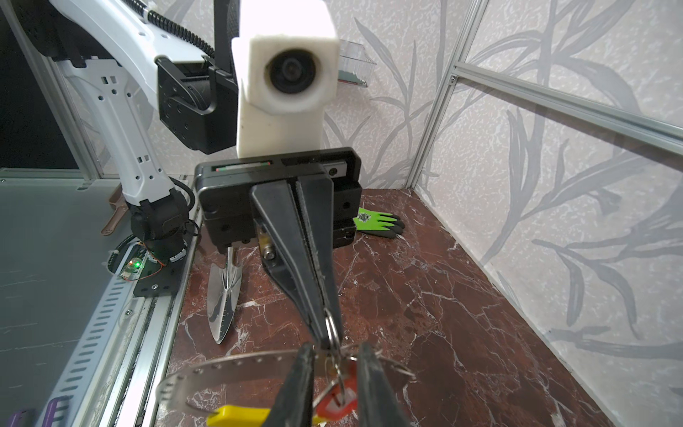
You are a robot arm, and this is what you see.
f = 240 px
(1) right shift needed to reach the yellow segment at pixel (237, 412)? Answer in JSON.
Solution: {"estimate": false}
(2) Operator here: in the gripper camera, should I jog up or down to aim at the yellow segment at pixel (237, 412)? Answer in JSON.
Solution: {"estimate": "down"}
